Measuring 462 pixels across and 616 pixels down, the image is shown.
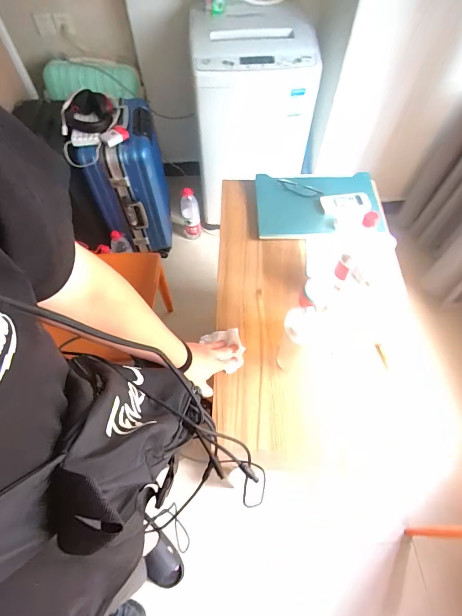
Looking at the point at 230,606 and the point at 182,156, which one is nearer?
the point at 230,606

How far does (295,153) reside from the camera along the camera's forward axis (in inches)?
66.50

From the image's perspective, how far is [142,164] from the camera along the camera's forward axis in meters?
1.360

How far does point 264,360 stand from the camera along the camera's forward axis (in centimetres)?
77.8

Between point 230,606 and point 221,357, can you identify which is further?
point 230,606

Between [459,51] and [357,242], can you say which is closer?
[357,242]

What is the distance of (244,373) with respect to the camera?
76.2 cm

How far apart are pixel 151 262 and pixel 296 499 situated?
1.115m

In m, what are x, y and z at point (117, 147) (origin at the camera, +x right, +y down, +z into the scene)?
(-0.452, -0.639, 1.330)

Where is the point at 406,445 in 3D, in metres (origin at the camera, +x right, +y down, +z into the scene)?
(0.679, 0.529, 1.289)

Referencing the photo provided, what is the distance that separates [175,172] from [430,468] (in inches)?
81.00

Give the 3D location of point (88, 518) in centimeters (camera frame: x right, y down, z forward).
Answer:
(-9.1, 13.4, 21.3)

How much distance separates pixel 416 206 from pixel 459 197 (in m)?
0.290

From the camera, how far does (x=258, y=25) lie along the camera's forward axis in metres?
1.324

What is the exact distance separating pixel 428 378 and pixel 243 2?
5.927 feet

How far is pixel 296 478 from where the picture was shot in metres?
1.390

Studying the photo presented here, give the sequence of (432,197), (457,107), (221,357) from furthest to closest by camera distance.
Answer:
(432,197)
(457,107)
(221,357)

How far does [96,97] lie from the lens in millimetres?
1312

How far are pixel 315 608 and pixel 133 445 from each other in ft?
4.270

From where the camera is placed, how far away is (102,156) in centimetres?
134.1

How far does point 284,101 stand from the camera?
137.9cm

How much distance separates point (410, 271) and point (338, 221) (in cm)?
124.8

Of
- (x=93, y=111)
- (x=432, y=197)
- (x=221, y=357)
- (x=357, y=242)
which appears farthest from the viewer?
(x=432, y=197)
